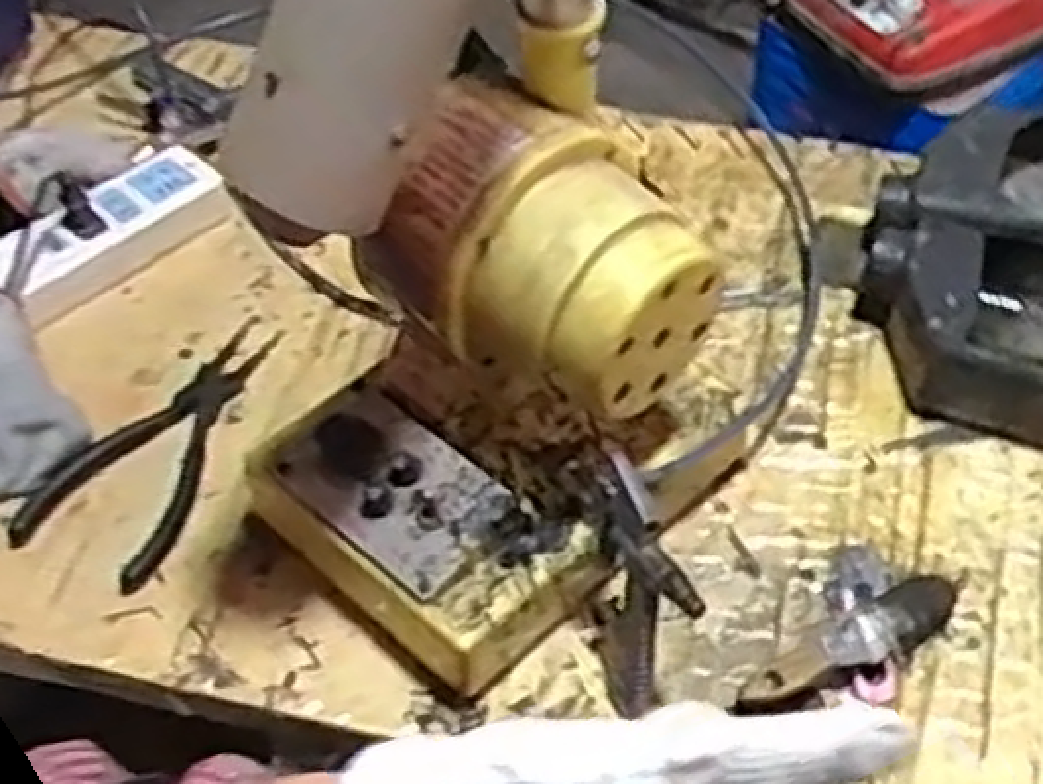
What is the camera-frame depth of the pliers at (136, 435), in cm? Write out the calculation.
Edges: (23, 546), (252, 317)
Physical size parallel to the image plane ~ 17.9 cm
Size in pixels = sqrt((252 - 23)**2 + (546 - 317)**2) = 324 px
Focal length ~ 1360 px
Distance = focal length * physical size / size in pixels = 1360 * 17.9 / 324 = 75.1 cm
